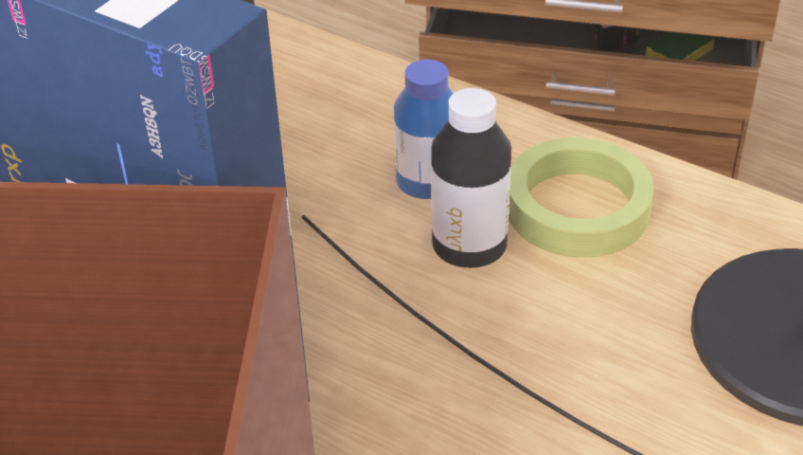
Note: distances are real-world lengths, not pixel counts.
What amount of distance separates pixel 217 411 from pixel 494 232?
242 mm

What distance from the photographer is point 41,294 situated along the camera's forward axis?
25.35 inches

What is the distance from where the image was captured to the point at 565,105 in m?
2.237

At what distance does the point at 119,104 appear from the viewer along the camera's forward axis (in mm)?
609

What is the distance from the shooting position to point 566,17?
1925 mm

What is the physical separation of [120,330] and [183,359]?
0.037m

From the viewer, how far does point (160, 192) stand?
1.943ft

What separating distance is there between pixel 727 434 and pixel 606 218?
17.8 cm

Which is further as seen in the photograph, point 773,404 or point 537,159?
point 537,159

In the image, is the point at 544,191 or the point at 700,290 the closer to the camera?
the point at 700,290

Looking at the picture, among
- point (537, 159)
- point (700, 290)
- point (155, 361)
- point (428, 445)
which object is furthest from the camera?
point (537, 159)

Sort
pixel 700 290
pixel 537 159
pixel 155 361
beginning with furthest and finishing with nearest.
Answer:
pixel 537 159 > pixel 700 290 > pixel 155 361

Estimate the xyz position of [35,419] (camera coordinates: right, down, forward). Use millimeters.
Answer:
(-207, 109, 714)

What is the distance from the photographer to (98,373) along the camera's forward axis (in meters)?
0.684

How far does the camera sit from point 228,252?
2.021ft

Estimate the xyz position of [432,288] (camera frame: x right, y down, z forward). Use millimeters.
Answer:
(21, 41, 849)

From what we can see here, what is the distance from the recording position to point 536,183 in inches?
36.37

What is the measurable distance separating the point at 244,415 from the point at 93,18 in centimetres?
20.8

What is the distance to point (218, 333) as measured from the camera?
65.6cm

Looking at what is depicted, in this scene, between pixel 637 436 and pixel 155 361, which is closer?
pixel 155 361

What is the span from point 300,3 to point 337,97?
184.7 cm

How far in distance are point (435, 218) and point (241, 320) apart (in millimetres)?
236

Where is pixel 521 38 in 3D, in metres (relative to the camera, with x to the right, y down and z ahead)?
(0.217, -0.342, 2.280)
